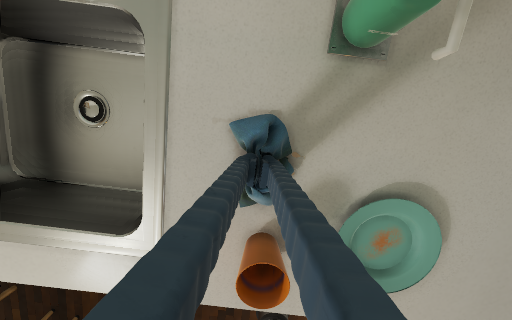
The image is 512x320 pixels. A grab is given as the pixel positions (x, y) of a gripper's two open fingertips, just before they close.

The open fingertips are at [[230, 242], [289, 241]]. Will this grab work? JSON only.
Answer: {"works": false, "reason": "slips"}

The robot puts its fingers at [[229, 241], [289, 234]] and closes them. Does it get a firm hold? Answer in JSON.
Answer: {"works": false, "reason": "slips"}

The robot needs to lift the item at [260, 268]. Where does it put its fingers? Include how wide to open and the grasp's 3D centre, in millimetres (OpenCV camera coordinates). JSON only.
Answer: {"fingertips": [[233, 270], [291, 269]], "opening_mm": 90, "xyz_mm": [10, 169, 291]}

